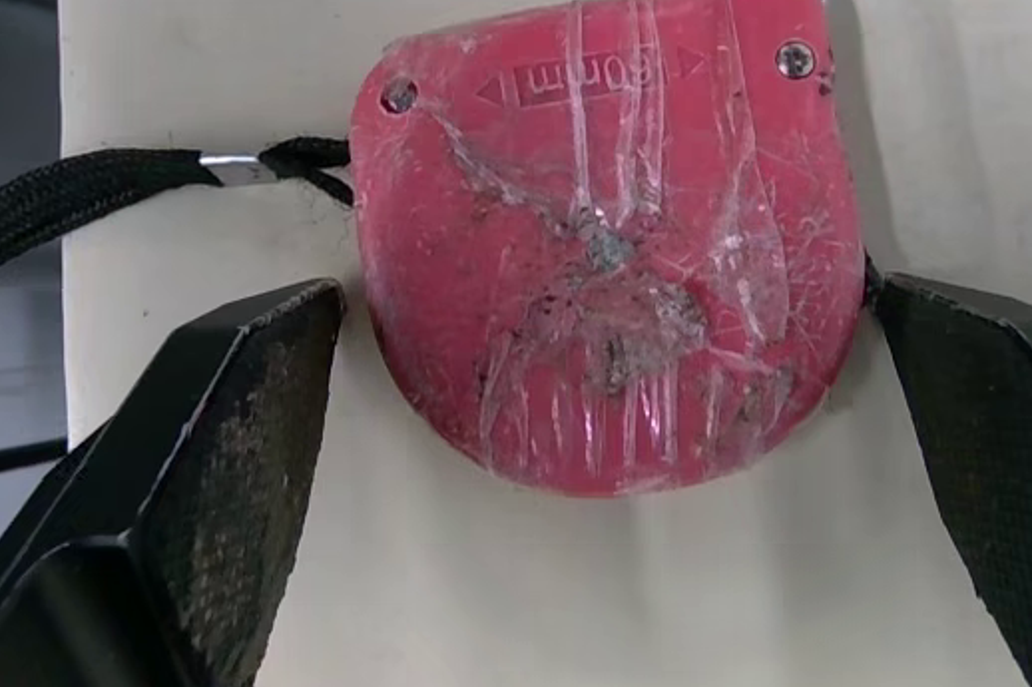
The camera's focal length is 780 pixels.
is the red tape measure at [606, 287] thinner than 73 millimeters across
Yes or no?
yes
